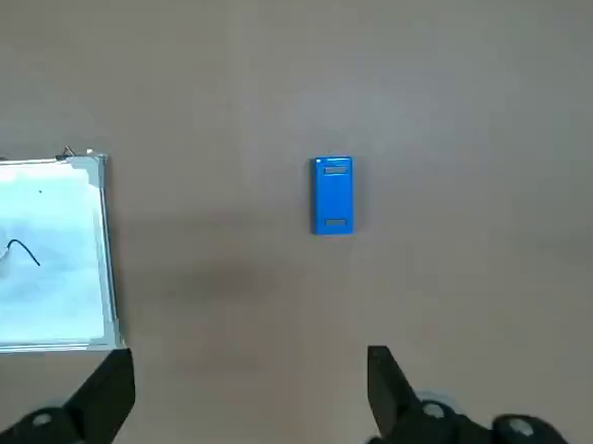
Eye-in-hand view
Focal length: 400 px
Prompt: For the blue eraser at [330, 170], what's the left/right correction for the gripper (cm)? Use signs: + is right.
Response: +8.2

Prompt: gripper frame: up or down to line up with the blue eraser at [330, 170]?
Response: up

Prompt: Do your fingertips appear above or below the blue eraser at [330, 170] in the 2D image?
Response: below

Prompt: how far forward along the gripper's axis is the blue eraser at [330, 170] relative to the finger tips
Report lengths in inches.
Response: 15.8

